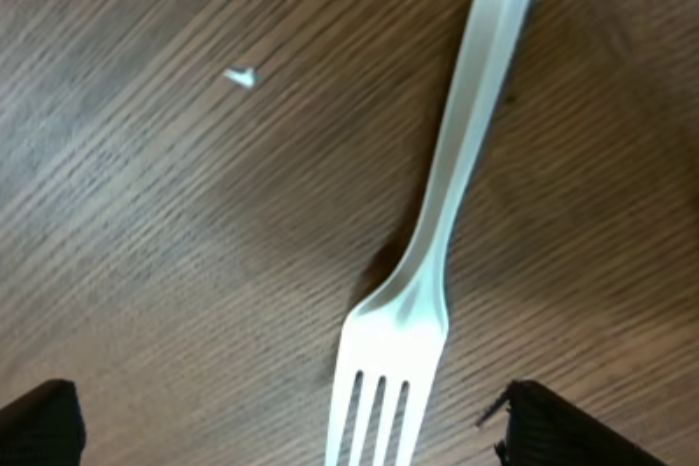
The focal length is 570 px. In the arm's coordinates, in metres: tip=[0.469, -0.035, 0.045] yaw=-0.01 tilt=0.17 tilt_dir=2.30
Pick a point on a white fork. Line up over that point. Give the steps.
White fork: at (395, 328)
Where the gripper would land: (317, 267)
Offset right in the picture ~ 0.021 m
Offset up in the picture ~ -0.016 m
Picture right, in the arm's axes = (cos(yaw), sin(yaw)) = (cos(-0.01), sin(-0.01)) = (1.000, -0.010)
Picture up, in the arm's axes = (-sin(yaw), cos(yaw)) = (0.010, 1.000)
Move = offset right * picture right + offset up * picture up = 0.021 * (1.000, -0.010) + (-0.016) * (0.010, 1.000) = (0.021, -0.016) m
Goal = tip + move = (0.469, -0.035) + (0.021, -0.016) = (0.490, -0.051) m
Length of the move = sqrt(0.021**2 + (-0.016)**2) = 0.026 m
Lined up already (within 0.02 m)? 0.026 >= 0.02, so no
